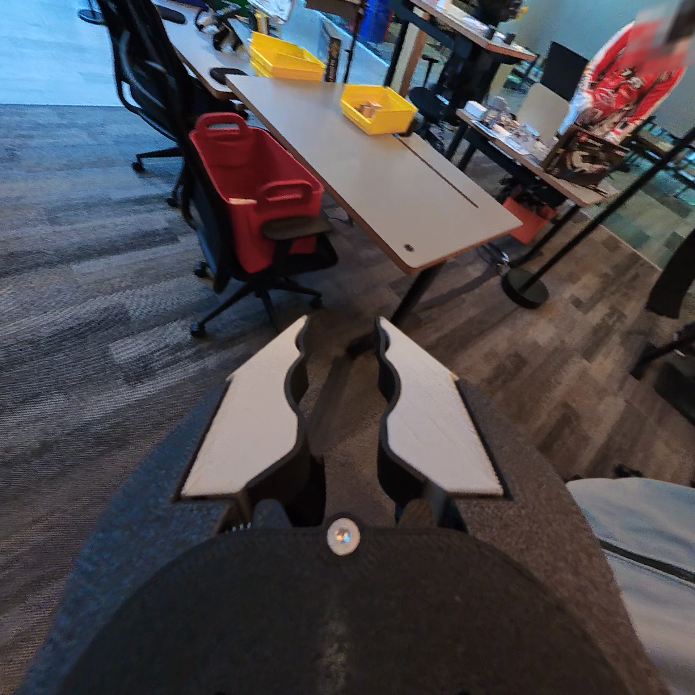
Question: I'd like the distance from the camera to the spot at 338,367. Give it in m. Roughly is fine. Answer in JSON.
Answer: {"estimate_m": 1.56}

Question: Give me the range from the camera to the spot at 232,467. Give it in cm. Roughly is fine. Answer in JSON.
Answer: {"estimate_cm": 7}

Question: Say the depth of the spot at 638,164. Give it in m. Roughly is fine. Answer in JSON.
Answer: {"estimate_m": 4.14}

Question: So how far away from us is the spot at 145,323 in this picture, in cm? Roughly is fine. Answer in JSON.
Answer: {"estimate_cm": 140}

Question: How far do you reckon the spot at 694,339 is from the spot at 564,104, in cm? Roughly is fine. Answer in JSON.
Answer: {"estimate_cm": 188}

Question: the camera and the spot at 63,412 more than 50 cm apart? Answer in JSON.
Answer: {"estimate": true}

